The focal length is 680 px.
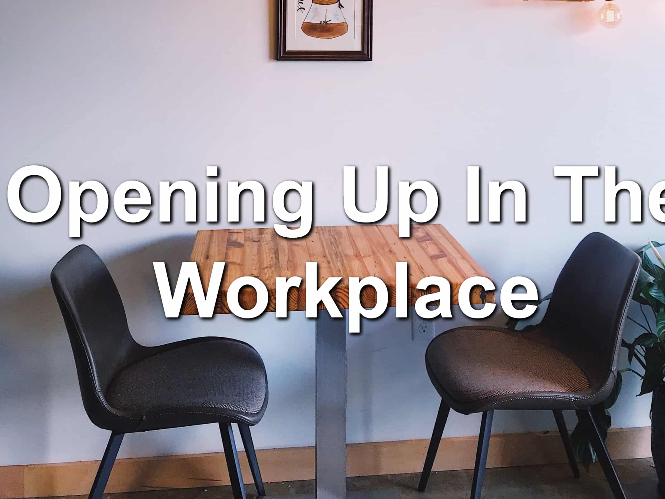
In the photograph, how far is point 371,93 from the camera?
6.85ft

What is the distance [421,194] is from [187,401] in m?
0.98

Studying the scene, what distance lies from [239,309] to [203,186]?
682mm

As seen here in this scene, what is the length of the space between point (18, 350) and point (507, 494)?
1616mm

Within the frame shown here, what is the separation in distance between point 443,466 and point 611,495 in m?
0.54

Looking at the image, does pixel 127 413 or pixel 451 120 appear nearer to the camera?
pixel 127 413

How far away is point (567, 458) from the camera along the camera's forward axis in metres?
2.35

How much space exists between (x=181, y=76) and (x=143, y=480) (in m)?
1.29

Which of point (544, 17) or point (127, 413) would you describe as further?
point (544, 17)

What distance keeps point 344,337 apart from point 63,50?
1.16 metres

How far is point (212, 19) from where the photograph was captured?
2001mm

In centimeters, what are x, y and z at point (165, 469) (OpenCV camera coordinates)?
(-55, 72, 224)

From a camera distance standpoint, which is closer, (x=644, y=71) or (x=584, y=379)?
(x=584, y=379)

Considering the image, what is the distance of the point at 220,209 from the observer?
6.95 ft

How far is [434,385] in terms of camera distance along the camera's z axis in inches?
73.1

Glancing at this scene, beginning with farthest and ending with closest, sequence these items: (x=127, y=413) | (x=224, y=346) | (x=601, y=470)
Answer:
(x=601, y=470), (x=224, y=346), (x=127, y=413)

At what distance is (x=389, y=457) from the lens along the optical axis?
2313mm

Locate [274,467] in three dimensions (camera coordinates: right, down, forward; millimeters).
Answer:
(-192, 723, 2276)

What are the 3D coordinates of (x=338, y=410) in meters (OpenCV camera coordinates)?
(0.02, 0.41, 1.73)

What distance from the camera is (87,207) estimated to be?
82.3 inches

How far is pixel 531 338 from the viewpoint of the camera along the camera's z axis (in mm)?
2045

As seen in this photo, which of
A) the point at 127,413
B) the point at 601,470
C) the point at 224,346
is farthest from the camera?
the point at 601,470

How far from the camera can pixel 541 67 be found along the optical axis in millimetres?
2127
